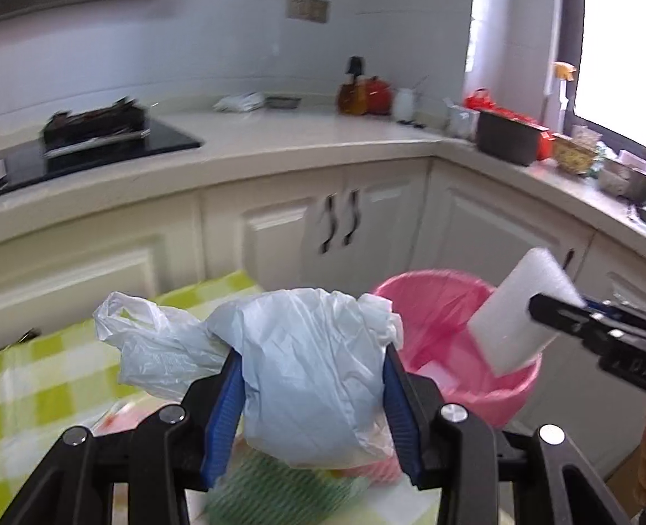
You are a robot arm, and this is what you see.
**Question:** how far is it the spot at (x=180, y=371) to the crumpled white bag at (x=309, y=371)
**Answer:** 0.058 m

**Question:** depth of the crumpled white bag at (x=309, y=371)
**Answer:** 0.110 m

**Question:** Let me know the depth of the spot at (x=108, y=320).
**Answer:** 0.128 m

